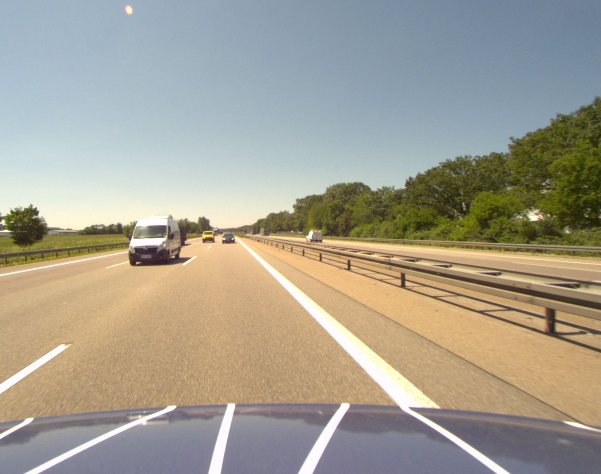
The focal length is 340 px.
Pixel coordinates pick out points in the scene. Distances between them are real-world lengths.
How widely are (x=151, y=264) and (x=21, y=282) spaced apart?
6713mm

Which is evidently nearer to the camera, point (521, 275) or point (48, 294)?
point (48, 294)

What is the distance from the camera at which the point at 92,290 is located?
30.1 feet

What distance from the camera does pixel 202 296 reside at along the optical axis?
8353 millimetres

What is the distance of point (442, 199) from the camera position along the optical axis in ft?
229

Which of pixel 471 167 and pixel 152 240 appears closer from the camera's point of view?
pixel 152 240

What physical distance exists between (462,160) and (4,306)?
220 feet

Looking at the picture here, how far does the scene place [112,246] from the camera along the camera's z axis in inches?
1537

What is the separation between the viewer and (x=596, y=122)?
4102 centimetres

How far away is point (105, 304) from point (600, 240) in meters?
35.1

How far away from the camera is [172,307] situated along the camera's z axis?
713 cm

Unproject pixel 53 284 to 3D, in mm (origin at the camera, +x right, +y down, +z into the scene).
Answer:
(-8973, 1709, 10533)

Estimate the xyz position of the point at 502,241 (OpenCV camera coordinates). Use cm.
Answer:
(1750, 42, 3520)

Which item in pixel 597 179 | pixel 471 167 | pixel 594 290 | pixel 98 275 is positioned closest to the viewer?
pixel 594 290

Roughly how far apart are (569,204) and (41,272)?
3996 cm

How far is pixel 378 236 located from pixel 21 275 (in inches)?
2159

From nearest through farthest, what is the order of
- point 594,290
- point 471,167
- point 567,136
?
point 594,290 < point 567,136 < point 471,167

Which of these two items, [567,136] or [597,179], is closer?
[597,179]

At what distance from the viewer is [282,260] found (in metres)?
18.6

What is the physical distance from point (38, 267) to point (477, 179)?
61243 mm

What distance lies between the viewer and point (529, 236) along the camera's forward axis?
32.4m

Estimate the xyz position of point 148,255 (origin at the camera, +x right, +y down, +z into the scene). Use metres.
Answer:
(-7.71, 0.95, 15.59)

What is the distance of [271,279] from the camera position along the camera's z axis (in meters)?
11.6
